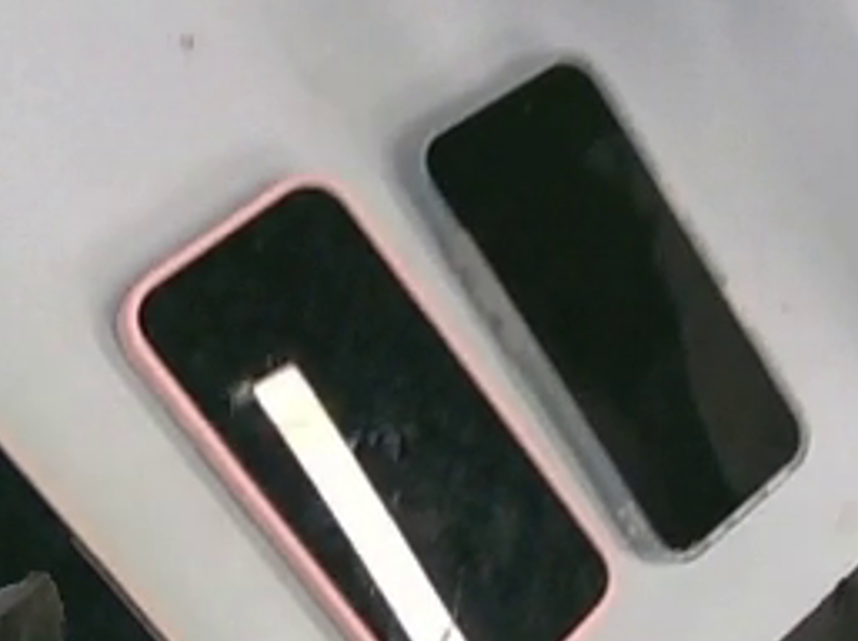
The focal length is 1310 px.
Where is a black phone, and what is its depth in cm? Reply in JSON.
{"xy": [569, 245], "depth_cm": 38.6}
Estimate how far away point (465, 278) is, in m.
0.383
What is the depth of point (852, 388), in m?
0.443
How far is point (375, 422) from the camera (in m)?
0.352
